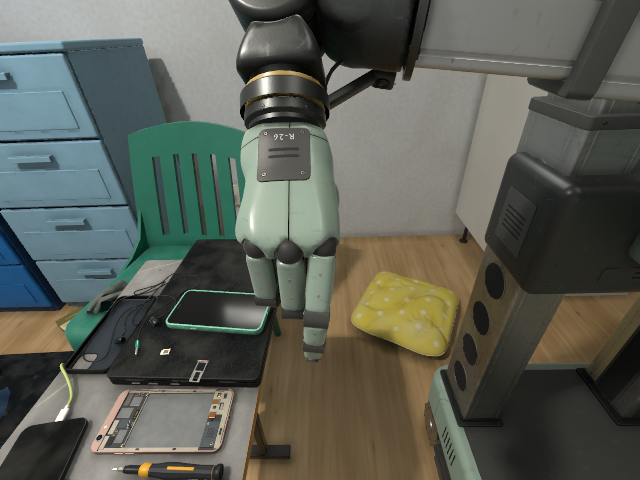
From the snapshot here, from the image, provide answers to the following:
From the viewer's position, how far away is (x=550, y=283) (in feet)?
1.392

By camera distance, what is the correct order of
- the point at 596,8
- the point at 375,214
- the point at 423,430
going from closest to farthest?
the point at 596,8, the point at 423,430, the point at 375,214

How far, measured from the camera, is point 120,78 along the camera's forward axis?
109.5cm

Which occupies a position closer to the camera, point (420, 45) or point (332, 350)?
point (420, 45)

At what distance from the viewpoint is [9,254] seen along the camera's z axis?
122.3cm

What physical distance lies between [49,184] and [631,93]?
143.8cm

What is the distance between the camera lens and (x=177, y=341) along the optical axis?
1.522 ft

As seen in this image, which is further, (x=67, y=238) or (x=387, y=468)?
(x=67, y=238)

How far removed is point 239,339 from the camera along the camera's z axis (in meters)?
0.463

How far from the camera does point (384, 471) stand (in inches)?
33.83

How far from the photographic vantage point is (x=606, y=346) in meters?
0.728

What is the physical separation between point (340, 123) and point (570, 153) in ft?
3.971

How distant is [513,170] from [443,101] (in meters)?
1.136

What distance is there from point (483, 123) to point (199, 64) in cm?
128.4

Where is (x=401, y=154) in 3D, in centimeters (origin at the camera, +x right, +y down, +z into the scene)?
(40.9, -42.9, 155.8)

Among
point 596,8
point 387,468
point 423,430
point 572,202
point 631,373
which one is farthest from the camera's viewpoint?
point 423,430

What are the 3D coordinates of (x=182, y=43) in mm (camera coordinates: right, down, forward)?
(-578, -826, 1305)

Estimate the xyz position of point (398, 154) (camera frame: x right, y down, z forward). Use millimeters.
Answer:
(394, -429, 1558)

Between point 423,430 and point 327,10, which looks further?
point 423,430

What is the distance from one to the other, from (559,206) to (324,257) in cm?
34.2

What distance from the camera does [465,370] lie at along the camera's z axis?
2.247ft

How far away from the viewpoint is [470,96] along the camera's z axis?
140.6 cm

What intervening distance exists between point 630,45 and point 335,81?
134.0 cm
